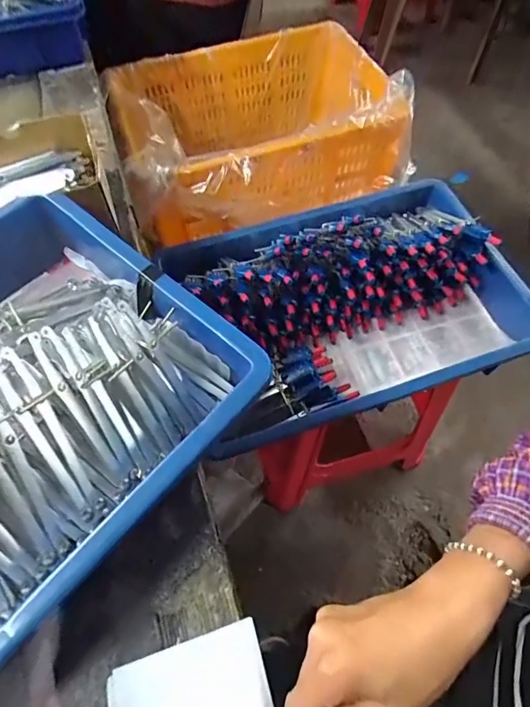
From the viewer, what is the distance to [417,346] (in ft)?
1.87

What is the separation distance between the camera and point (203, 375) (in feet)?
1.14

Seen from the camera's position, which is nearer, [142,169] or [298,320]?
[298,320]

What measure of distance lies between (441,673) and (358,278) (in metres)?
0.40

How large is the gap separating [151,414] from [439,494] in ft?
2.64

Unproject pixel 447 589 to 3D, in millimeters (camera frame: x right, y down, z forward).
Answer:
(116, 150, 273)

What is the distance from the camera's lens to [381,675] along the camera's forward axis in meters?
0.24

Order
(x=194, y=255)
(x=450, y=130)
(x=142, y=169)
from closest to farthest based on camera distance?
(x=194, y=255), (x=142, y=169), (x=450, y=130)

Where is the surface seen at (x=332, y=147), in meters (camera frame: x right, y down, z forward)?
(0.110, -0.336, 0.702)

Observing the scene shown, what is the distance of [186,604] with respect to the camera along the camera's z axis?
301mm

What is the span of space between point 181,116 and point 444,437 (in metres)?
0.89

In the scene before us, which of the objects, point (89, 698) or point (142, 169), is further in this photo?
point (142, 169)

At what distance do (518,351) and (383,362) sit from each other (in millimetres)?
153

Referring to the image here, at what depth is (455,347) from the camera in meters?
0.57

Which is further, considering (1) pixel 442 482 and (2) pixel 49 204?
(1) pixel 442 482

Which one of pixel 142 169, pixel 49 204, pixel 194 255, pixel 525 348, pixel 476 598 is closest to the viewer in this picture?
pixel 476 598

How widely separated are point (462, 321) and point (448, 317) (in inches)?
0.72

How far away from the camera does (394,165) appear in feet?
2.59

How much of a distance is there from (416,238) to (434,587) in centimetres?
39.6

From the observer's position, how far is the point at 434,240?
1.707 feet

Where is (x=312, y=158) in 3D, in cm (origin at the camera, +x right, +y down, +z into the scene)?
(7.9, -32.7, 72.1)

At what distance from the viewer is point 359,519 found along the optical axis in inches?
35.96

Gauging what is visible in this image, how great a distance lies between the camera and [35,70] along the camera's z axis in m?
0.60
